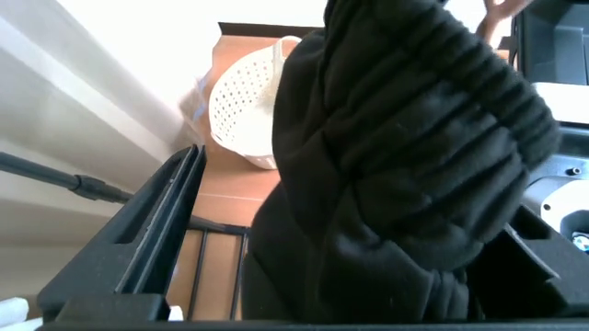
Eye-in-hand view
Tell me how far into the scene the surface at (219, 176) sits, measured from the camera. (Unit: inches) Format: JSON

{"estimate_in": 51.3}

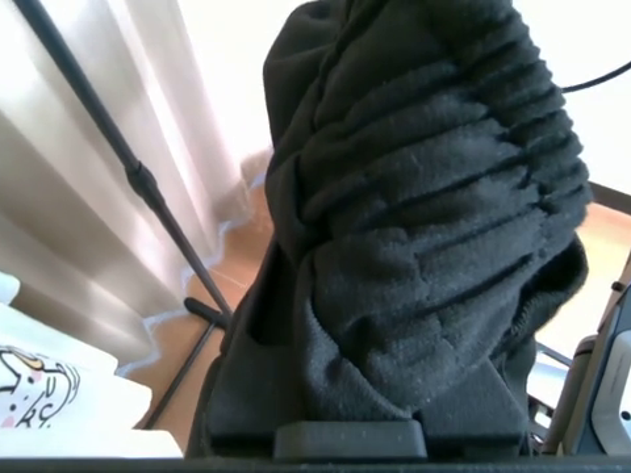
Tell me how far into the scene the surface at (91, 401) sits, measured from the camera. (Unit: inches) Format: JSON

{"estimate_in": 27.5}

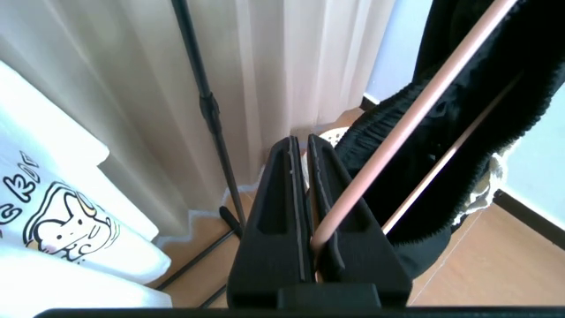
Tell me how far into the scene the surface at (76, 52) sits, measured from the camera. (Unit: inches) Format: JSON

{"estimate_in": 22.0}

